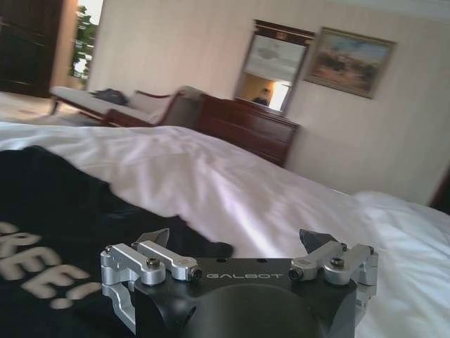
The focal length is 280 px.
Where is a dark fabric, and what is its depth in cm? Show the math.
Position in the image: (110, 95)
Edges: (97, 91), (127, 100)
Size in pixels = sqrt((127 - 97)^2 + (100 - 91)^2) = 31 px
True size: about 40.9 cm
Depth = focal length * true size / size in pixels = 280 * 40.9 / 31 = 369.4 cm
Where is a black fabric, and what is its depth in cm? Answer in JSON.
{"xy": [50, 200], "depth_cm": 42.9}
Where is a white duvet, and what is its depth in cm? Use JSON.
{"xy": [240, 200], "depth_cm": 67.7}
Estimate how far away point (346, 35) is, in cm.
300.2
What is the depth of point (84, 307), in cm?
27.4
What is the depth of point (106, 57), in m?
4.03
